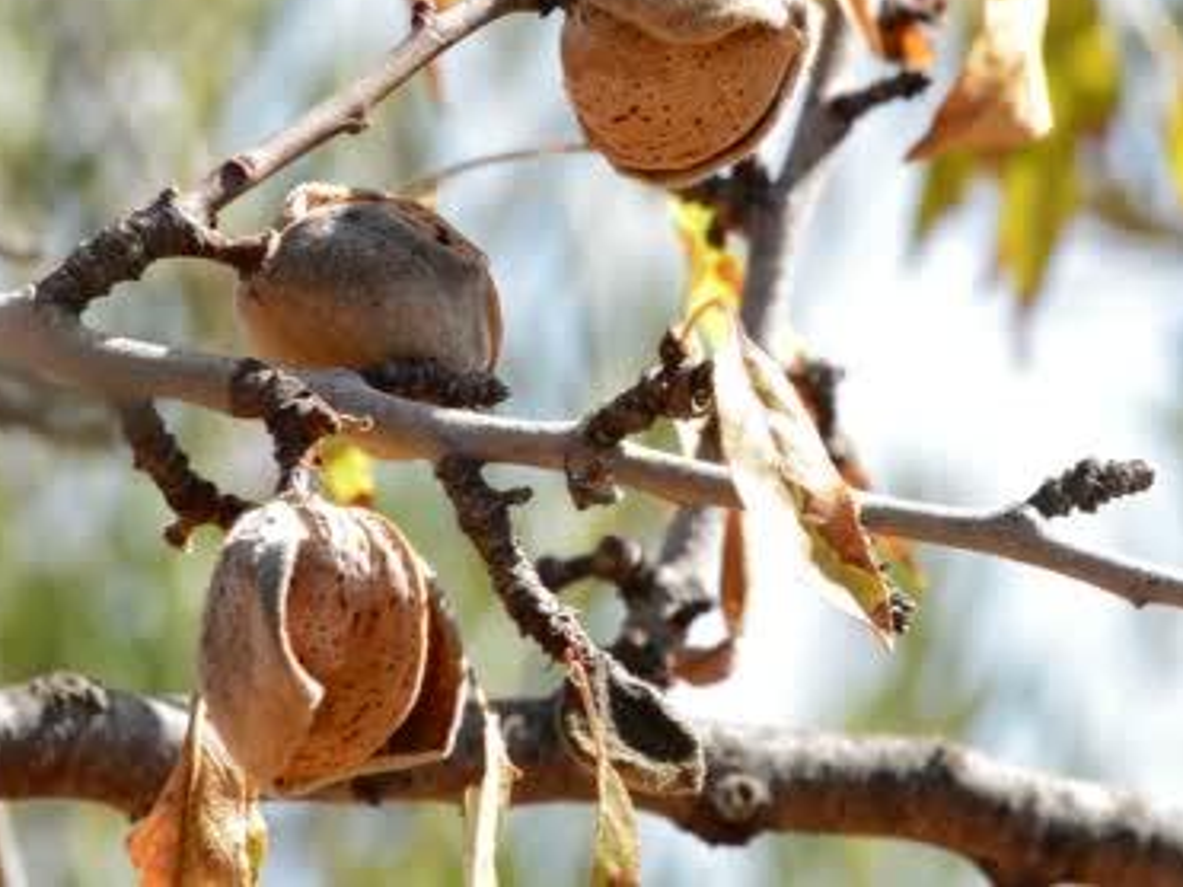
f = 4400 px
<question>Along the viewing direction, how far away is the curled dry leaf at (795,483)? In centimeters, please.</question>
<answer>About 51.1 cm from the camera.</answer>
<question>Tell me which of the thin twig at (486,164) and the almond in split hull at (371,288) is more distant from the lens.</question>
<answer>The thin twig is further.</answer>
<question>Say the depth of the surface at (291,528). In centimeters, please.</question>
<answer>It's 49.7 cm away.</answer>
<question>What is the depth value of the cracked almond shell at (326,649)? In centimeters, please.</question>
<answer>Around 50.3 cm.</answer>
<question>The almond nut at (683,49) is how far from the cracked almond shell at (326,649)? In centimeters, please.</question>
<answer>Looks like 9.7 cm.</answer>
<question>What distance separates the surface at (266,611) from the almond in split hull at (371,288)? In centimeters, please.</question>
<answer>It comes to 7.1 cm.</answer>
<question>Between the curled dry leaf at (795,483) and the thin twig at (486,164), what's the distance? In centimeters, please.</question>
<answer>About 13.4 cm, straight-line.</answer>
